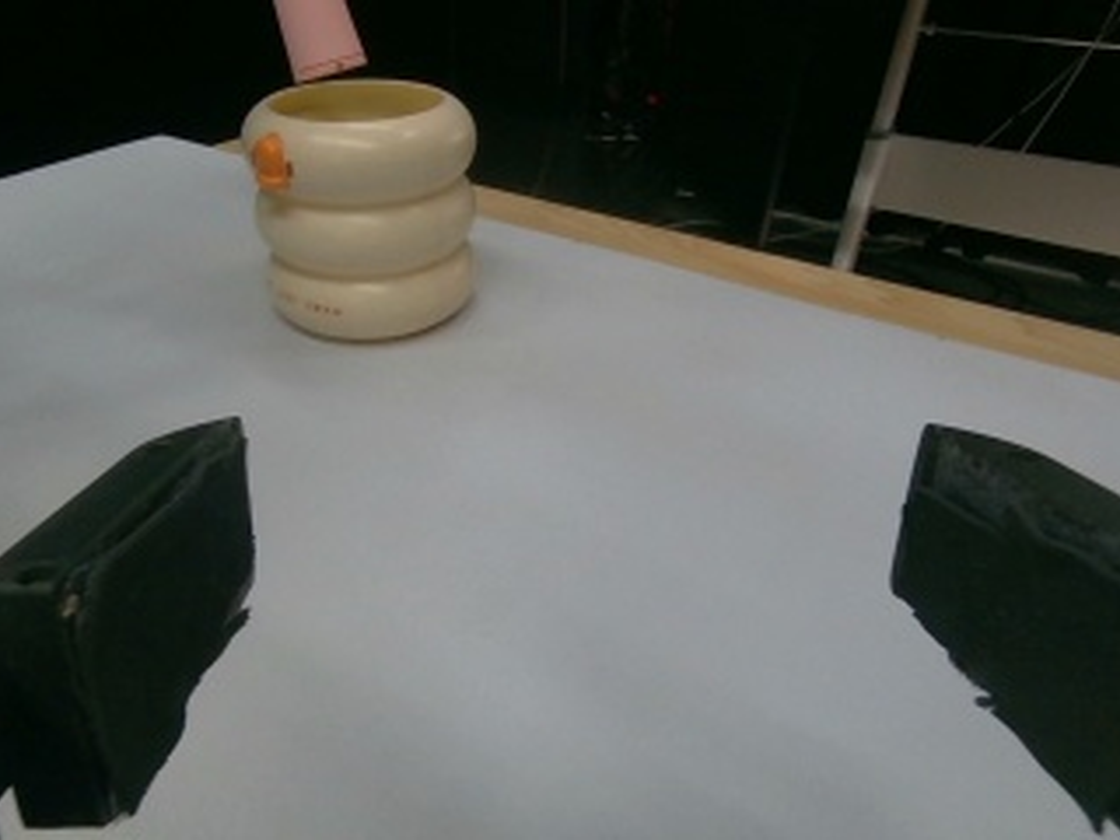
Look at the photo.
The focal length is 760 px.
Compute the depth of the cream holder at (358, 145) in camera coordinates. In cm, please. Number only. 30.2
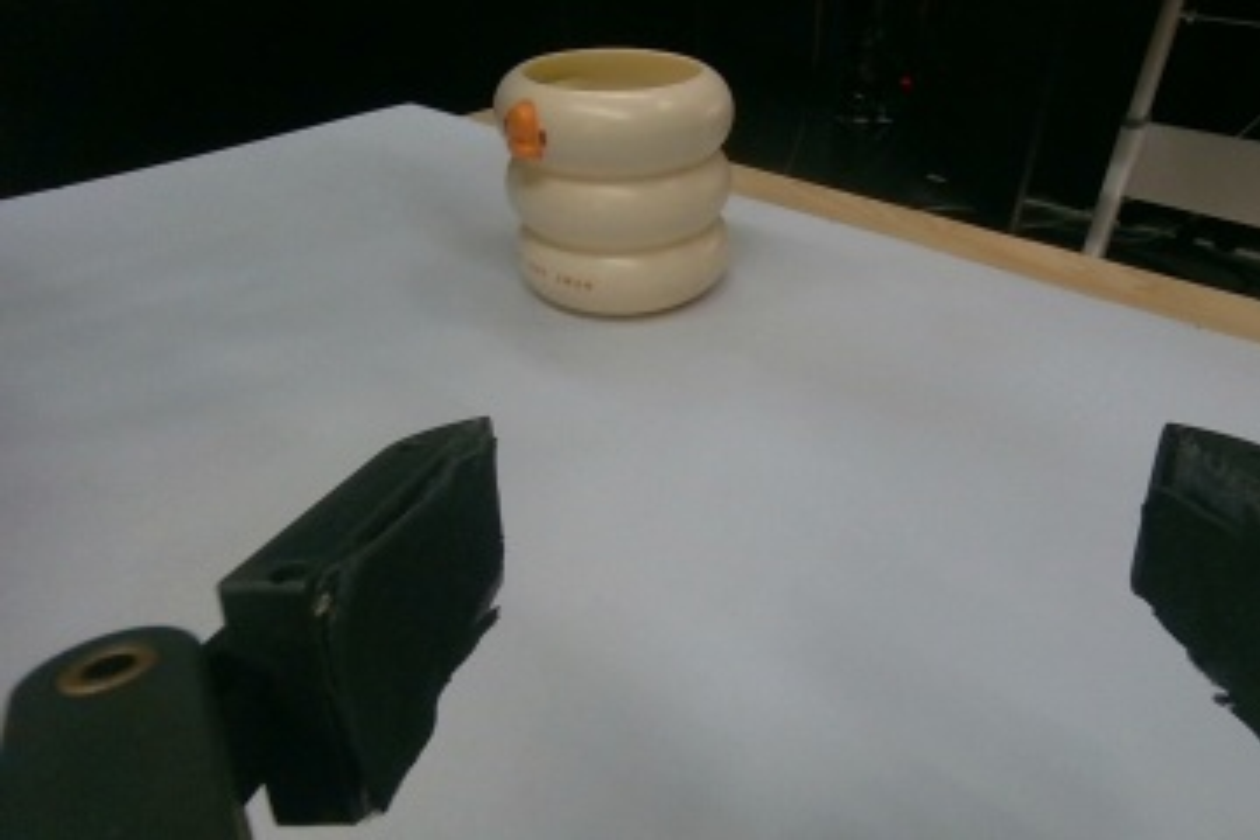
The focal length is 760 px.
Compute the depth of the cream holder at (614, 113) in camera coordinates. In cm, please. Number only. 29.6
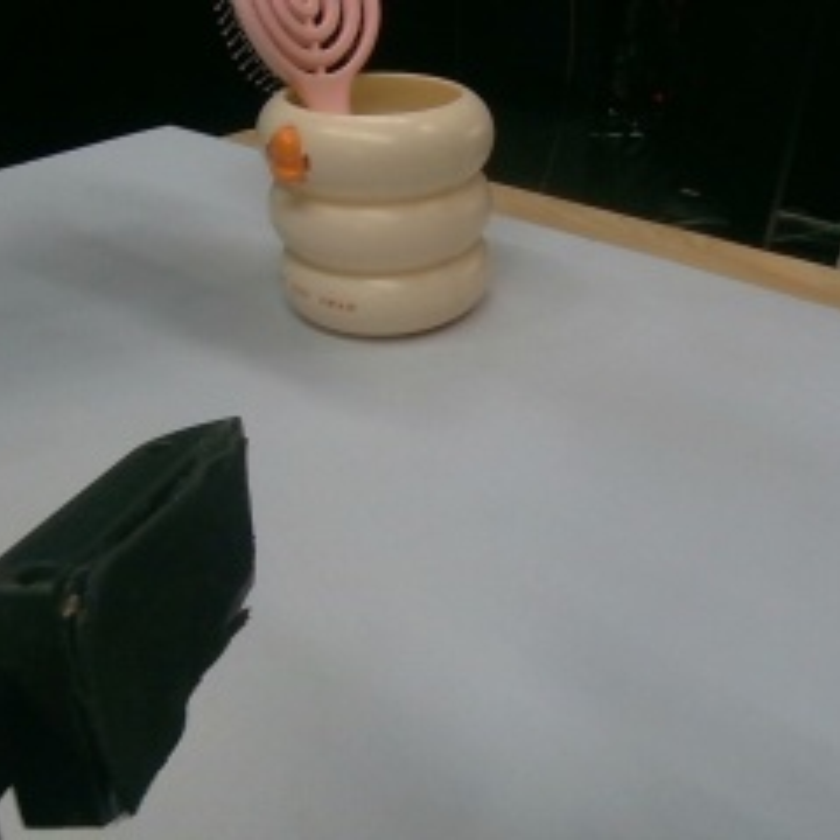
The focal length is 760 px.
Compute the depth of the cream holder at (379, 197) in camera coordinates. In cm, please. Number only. 31.1
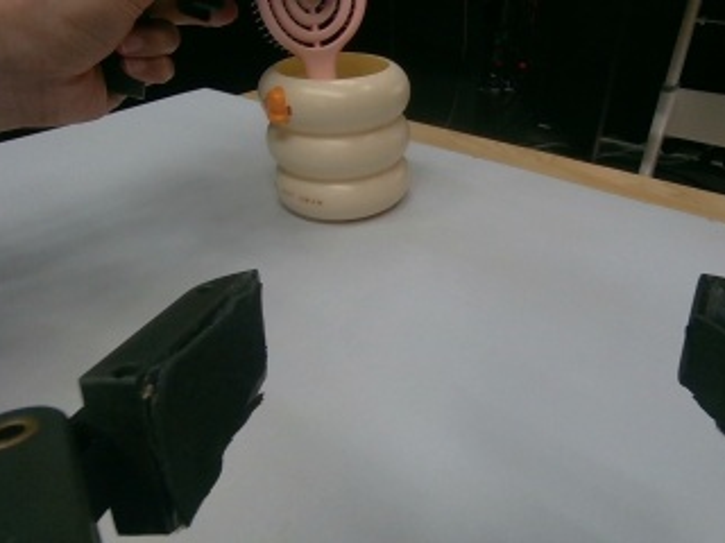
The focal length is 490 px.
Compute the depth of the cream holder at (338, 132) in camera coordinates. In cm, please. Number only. 31.5
